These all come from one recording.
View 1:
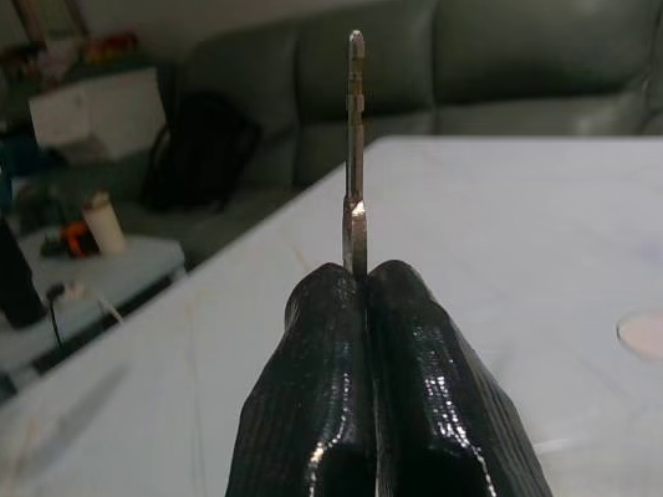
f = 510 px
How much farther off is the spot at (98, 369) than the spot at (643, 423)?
~0.118 m
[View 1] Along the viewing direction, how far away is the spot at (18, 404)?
~0.348 m
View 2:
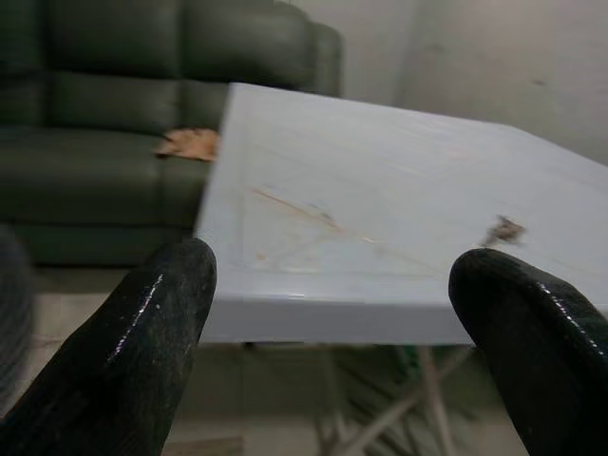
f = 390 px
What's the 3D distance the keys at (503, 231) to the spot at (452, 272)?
~0.330 m
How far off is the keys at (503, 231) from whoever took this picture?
~0.394 m
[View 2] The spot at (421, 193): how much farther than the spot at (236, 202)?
~0.100 m
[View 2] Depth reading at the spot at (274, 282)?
~0.261 m
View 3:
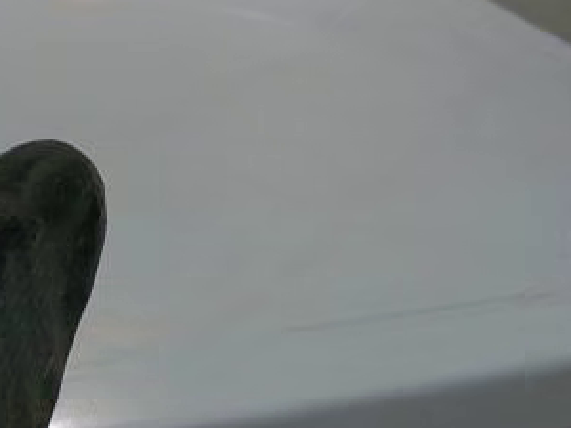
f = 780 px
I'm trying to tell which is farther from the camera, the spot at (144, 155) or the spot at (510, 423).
The spot at (144, 155)
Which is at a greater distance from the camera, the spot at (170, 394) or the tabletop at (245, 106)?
The tabletop at (245, 106)
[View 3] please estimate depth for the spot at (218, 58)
~0.480 m
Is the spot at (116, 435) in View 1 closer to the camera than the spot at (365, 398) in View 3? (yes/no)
No
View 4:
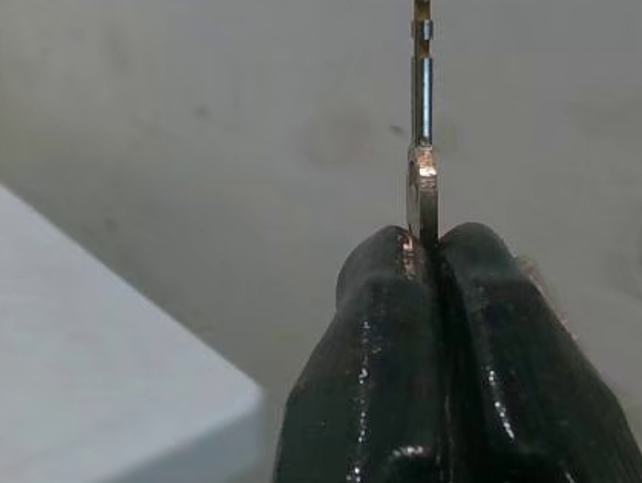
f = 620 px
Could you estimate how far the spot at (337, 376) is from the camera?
~0.064 m
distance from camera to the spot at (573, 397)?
~0.061 m
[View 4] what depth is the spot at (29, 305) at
~0.450 m
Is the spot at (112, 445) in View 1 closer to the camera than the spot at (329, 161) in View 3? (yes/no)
Yes
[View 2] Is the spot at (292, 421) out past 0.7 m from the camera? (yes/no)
Yes
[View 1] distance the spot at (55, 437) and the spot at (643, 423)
~0.332 m
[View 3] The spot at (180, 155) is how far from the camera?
~0.369 m
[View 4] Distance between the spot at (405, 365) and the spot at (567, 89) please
~0.277 m
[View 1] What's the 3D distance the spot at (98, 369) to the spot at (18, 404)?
~0.055 m
